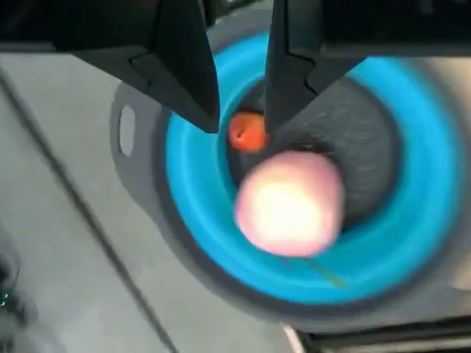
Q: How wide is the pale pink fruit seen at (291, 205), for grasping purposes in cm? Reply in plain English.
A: The pale pink fruit seen at (291, 205): about 7.4 cm.
